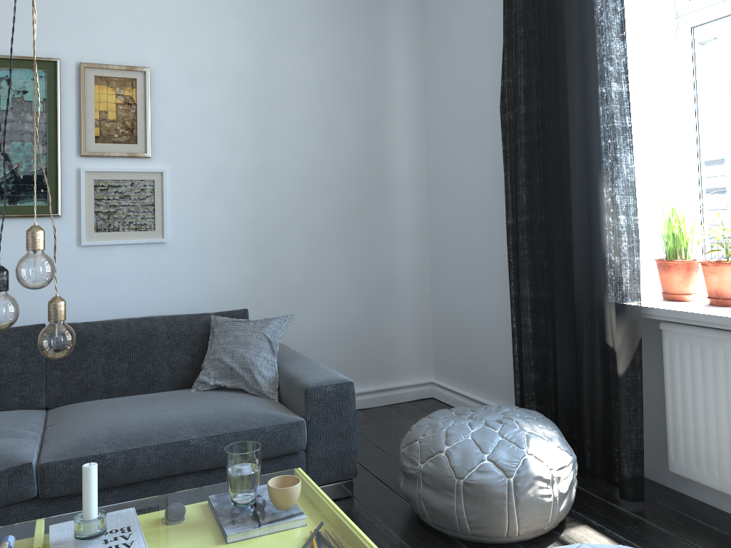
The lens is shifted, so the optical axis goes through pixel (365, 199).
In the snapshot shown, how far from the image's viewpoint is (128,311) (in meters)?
3.36

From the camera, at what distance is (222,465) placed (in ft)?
7.75

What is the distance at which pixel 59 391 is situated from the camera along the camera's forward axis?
2.81 metres

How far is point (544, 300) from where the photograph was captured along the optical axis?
2.93 meters

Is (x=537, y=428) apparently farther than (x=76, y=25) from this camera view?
No

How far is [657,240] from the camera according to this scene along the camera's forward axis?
2880mm

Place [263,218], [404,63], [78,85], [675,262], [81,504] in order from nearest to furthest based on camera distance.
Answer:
1. [81,504]
2. [675,262]
3. [78,85]
4. [263,218]
5. [404,63]

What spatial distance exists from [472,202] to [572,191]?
0.99 m

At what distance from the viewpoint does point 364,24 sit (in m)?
4.04

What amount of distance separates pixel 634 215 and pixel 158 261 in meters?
2.40

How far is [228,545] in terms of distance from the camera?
10.2 meters

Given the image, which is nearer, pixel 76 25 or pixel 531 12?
pixel 531 12

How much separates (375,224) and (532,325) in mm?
1322

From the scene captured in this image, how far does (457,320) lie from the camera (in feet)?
12.6

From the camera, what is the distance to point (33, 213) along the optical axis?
3178 millimetres

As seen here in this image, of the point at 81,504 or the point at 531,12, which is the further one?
the point at 531,12

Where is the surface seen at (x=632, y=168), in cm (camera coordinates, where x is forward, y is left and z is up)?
(252, -107, 12)

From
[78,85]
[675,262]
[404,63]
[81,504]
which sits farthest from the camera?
[404,63]

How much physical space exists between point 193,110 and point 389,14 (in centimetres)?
145

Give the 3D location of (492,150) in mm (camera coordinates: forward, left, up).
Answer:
(3516, -713, 274)

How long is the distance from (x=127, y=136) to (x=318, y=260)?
4.25 feet

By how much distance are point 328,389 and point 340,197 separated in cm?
154

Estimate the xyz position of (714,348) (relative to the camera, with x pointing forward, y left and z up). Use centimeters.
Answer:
(233, -129, -55)
